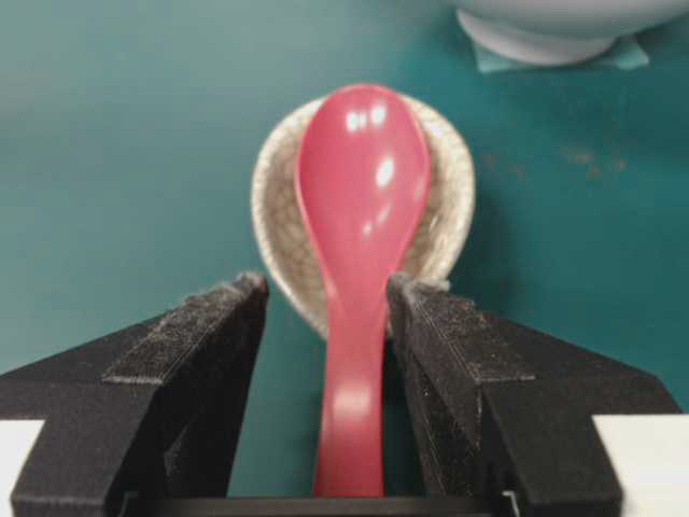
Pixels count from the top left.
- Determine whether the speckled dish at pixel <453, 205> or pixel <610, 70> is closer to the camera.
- The speckled dish at pixel <453, 205>
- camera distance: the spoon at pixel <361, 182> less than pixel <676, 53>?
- Yes
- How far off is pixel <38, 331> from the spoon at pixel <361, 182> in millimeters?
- About 104 mm
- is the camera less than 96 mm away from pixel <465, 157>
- No
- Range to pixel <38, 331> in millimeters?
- About 205 mm
